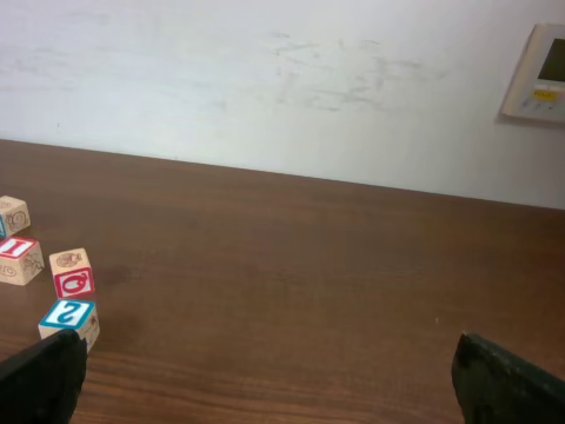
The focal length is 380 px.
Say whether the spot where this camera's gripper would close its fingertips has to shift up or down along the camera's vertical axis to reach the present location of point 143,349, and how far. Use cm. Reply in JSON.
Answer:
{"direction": "down", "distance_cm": 7.3}

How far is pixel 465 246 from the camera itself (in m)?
0.502

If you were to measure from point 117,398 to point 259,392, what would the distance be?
3.90 inches

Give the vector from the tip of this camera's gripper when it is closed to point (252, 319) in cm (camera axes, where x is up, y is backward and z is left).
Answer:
(-6.1, -24.4, 2.3)

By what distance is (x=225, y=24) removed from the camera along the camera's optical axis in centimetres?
53.0

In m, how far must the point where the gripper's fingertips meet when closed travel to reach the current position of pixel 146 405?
0.208

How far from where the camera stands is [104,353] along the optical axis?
286 millimetres

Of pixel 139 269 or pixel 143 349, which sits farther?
pixel 139 269

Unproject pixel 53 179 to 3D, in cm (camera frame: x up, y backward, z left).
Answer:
(4.5, -51.4, 31.7)

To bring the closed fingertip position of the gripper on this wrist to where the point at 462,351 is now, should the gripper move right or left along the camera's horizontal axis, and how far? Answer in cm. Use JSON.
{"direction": "right", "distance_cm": 4.7}

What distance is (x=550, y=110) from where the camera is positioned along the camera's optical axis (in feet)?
1.867

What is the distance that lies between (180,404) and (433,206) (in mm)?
478

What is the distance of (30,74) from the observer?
1.856ft

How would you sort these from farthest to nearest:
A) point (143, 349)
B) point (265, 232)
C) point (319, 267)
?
1. point (265, 232)
2. point (319, 267)
3. point (143, 349)

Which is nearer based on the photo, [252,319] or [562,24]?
[252,319]

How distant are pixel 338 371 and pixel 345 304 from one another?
0.081 m

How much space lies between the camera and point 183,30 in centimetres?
53.5

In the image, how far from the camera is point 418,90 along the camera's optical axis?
0.569 metres

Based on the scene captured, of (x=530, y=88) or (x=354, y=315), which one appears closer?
(x=354, y=315)

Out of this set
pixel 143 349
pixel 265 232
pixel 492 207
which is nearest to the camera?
pixel 143 349

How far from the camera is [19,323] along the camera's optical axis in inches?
11.77

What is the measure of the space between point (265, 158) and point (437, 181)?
0.286 meters

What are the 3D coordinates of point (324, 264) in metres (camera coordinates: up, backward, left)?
(-0.058, -0.426, -0.046)

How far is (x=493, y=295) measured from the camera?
1.371ft

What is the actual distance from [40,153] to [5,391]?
0.630 m

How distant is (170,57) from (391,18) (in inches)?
12.49

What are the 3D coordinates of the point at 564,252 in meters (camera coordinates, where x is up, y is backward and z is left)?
(-0.055, -0.525, -0.379)
